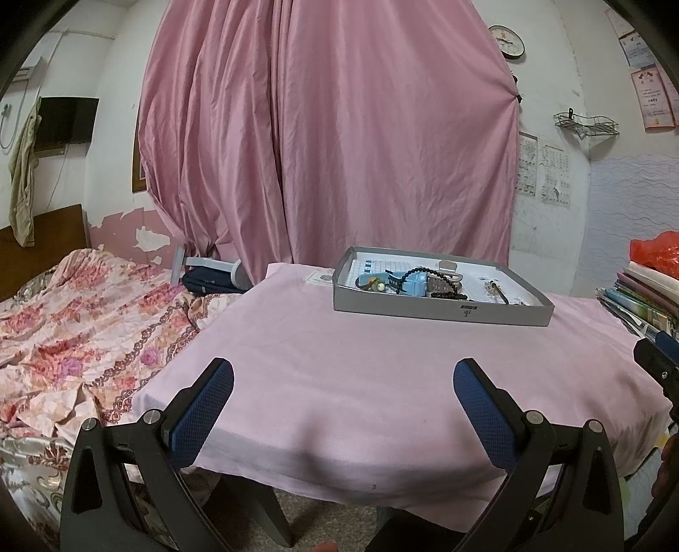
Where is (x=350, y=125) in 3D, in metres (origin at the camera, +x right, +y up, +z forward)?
(0.038, 0.625, 0.878)

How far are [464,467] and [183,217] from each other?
1.290 metres

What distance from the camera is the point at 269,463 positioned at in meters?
0.154

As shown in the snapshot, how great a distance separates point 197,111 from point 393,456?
54.32 inches

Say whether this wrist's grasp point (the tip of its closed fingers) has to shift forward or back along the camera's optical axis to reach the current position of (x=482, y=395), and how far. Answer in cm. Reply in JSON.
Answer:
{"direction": "back", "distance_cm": 5.3}

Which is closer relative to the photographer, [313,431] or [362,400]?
[313,431]

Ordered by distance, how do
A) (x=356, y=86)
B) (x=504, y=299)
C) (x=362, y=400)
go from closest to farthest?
(x=362, y=400), (x=504, y=299), (x=356, y=86)

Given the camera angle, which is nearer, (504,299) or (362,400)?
(362,400)

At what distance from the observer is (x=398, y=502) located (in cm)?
14.4

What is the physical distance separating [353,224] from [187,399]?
0.979 m

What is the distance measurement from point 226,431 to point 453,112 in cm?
106.6

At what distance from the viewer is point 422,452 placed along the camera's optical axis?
148 millimetres

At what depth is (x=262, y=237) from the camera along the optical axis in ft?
2.918

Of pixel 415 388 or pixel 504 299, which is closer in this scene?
pixel 415 388

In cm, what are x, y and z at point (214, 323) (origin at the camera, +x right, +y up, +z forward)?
(-15.3, -4.5, 29.0)

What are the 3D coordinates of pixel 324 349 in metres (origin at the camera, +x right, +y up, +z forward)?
(-0.017, -0.065, 0.264)

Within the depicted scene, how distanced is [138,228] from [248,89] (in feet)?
3.837

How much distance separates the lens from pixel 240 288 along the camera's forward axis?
905 mm

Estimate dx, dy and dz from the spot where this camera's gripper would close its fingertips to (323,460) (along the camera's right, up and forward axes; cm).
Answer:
(-1.1, -8.2, 1.7)

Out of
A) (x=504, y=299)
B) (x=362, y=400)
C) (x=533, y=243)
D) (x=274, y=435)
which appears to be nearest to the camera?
(x=274, y=435)

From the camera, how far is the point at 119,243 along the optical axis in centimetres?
135.9

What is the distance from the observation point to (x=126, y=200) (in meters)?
1.249

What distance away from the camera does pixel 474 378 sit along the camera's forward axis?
0.281ft

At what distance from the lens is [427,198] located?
2.874 feet

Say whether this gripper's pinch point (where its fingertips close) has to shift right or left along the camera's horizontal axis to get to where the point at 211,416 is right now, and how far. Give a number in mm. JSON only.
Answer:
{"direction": "left", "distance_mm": 48}

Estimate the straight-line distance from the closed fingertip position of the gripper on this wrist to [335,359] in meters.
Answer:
0.124

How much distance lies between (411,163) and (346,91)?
1.338 ft
